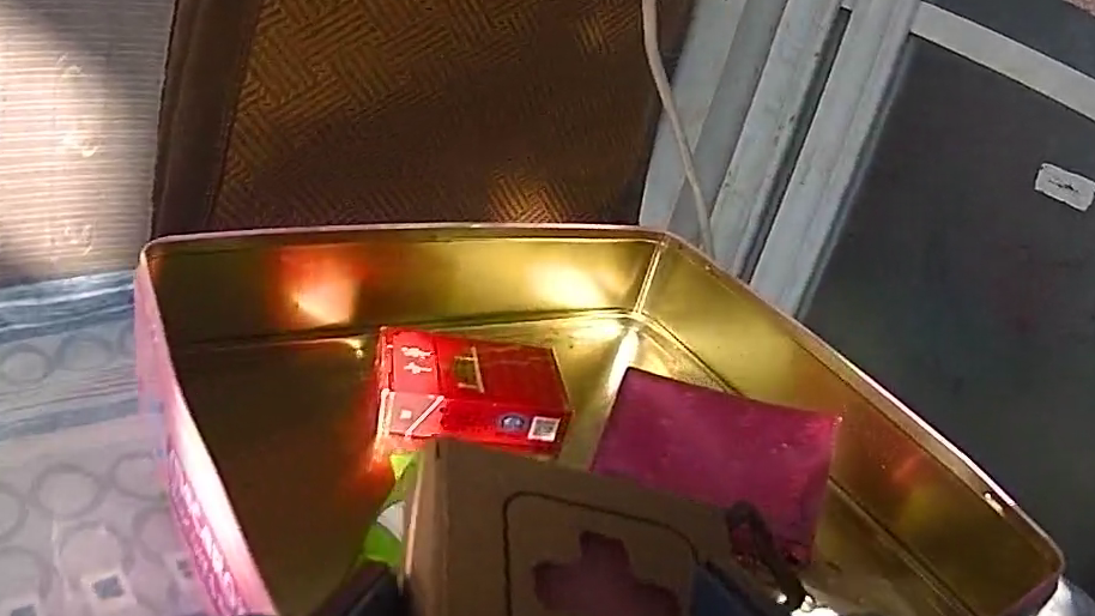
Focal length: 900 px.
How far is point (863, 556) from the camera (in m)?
0.411
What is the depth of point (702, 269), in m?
0.503
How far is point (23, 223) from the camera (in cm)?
36.4
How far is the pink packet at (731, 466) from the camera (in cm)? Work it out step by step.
Actual size: about 9.6 cm
Opposite edges: (603, 434), (826, 491)
Size in the image = sqrt((826 - 603)^2 + (491 - 434)^2) = 230 px
Distance from the camera = focal length * actual size / size in the image = 900 * 9.6 / 230 = 37.6 cm
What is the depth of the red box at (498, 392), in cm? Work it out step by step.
Actual size: about 8.7 cm
Opposite edges: (380, 386), (566, 396)
Size in the image = sqrt((566 - 380)^2 + (396 - 386)^2) = 186 px
Distance from the camera = focal length * actual size / size in the image = 900 * 8.7 / 186 = 42.1 cm
